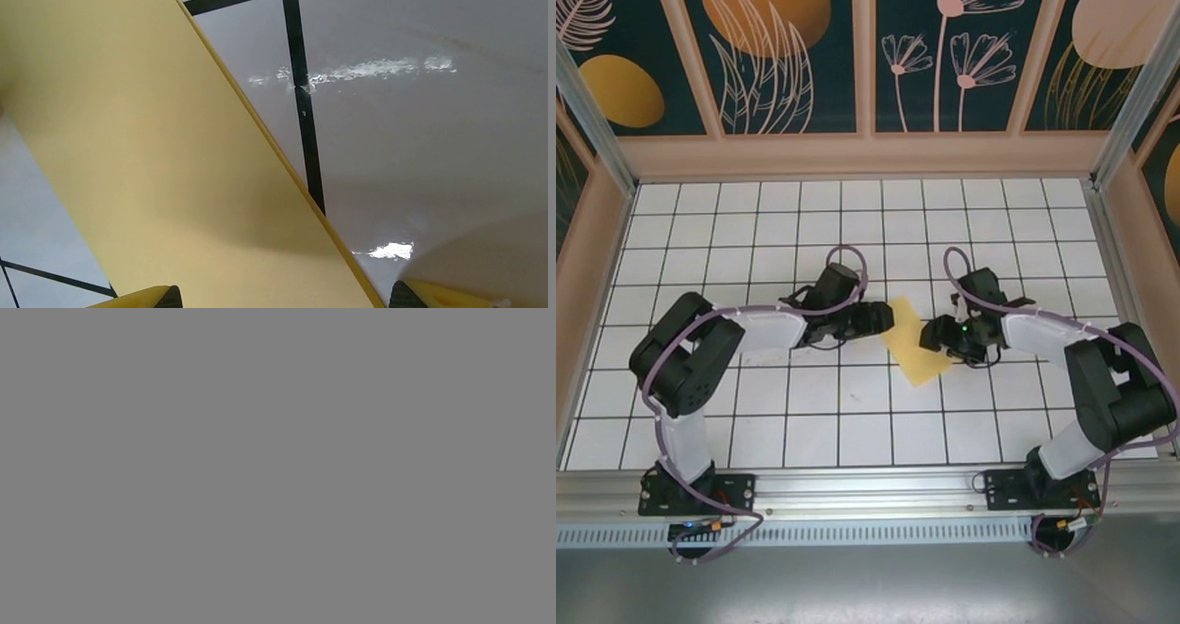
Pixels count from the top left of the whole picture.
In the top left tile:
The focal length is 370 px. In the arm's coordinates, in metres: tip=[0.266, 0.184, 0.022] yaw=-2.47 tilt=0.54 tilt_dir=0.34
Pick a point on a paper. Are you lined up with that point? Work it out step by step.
Paper: pixel (157, 163)
Going straight down, the gripper lands at: (309, 276)
Offset right in the image ≈ -0.053 m
Offset up in the image ≈ 0.026 m
Image right, in the arm's axes = (cos(yaw), sin(yaw)) = (cos(-2.47), sin(-2.47)) = (-0.783, -0.622)
Image up, in the arm's axes = (-sin(yaw), cos(yaw)) = (0.622, -0.783)
Move = offset right × image right + offset up × image up = -0.053 × (-0.783, -0.622) + 0.026 × (0.622, -0.783) = (0.058, 0.013) m
Goal = tip + move = (0.266, 0.184) + (0.058, 0.013) = (0.324, 0.197) m
Length of the move = √(0.058² + 0.013²) = 0.059 m
Lined up (within 0.02 m)? 0.059 ≥ 0.02, so no
